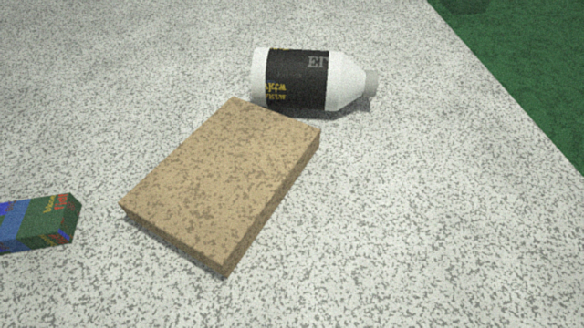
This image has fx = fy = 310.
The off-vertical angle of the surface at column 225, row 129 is 90°.
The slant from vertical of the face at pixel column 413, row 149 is 90°.
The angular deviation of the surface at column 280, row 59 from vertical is 73°.
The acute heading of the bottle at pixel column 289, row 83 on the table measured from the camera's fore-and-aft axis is 83°.
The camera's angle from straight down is 39°.
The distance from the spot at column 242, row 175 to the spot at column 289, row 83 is 11.5 cm.
